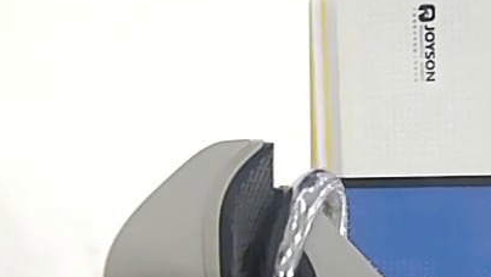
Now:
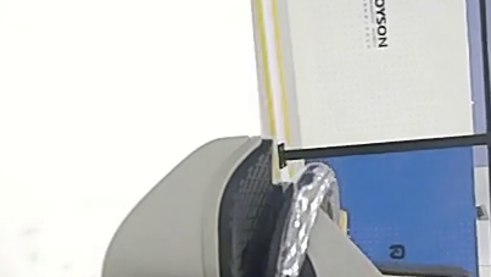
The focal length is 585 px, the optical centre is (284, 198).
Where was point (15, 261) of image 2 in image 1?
[78, 275]
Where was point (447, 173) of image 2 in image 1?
[488, 212]
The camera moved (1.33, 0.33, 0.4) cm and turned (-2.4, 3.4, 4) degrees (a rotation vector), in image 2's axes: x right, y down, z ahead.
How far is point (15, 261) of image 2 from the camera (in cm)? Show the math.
Same point in image 1: (78, 275)
Lens distortion: small
With the camera's turn undone = (78, 275) rotated by (2.4, -3.4, -4) degrees = (45, 267)
Parallax in x = 45 - 15 = 30 px
Pixels from centre = 45 - 284 = -239 px
Depth = (focal length × move right - pixels from centre × move ahead) / parallax = (585 × 1.33 - (-239) × 0.4) / 30 = (778.05 - (-95.6)) / 30 = 873.65 / 30 = 29.1 cm
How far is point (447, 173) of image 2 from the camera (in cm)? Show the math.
Same point in image 1: (488, 212)
Lens distortion: small
With the camera's turn undone = (488, 212) rotated by (2.4, -3.4, -4) degrees = (450, 175)
Parallax in x = 450 - 447 = 3 px, too small to triangulate
Depth ≈ 310.1 cm
